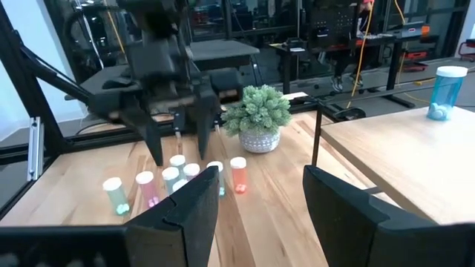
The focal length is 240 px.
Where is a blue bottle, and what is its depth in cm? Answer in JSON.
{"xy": [450, 73], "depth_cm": 27.7}
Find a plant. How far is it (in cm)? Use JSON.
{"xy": [261, 113], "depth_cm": 47.7}
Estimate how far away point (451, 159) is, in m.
0.225
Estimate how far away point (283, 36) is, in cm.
362.0
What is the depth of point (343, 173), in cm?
45.0
